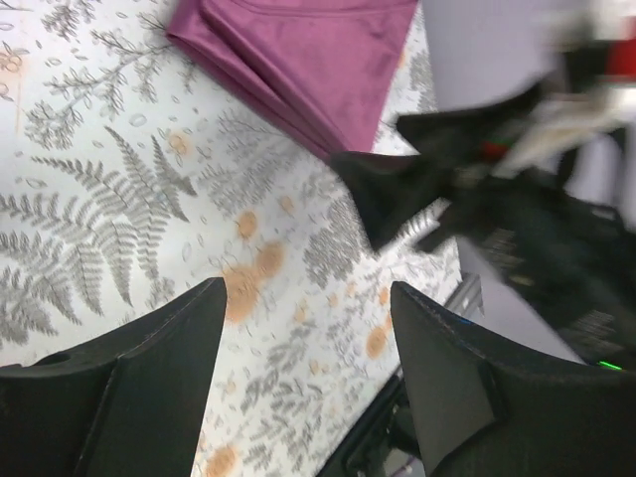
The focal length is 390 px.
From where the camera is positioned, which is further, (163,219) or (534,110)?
(163,219)

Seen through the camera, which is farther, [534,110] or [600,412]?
[534,110]

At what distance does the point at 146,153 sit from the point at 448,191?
18.5 centimetres

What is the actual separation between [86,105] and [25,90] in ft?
0.096

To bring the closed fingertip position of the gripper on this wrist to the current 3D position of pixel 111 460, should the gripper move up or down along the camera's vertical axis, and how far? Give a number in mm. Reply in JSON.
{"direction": "down", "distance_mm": 22}

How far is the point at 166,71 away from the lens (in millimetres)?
252

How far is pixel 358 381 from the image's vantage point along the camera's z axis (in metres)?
0.447

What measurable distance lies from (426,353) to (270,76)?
9.35 inches

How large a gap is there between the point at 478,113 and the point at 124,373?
0.599ft

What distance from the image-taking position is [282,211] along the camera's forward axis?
33.7 centimetres

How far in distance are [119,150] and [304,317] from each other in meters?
0.217

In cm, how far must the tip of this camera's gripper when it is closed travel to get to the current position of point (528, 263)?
12.8

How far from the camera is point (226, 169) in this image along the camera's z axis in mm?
292

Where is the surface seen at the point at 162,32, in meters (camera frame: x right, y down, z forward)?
(-0.095, -0.135, 0.248)

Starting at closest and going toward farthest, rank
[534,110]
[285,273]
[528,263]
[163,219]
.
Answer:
[534,110] → [528,263] → [163,219] → [285,273]

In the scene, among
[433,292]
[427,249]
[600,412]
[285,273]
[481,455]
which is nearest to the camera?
[600,412]

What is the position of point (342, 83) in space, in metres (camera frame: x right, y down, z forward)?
(0.031, -0.151, 0.371)

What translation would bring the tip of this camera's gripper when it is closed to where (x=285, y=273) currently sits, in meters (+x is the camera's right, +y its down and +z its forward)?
(-0.021, 0.010, 0.199)

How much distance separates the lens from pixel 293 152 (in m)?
0.339

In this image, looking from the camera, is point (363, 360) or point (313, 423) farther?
point (363, 360)

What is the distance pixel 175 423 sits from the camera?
0.321ft

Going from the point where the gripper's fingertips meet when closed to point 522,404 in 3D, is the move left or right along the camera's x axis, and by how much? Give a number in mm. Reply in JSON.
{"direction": "right", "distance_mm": 33}

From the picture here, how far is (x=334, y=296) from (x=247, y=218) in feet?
0.452

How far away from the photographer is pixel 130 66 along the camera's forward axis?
23.6 centimetres

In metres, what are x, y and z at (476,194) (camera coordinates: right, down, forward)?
(0.082, -0.024, 0.191)

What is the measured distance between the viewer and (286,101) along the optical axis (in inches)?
11.86

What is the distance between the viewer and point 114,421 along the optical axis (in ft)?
0.223
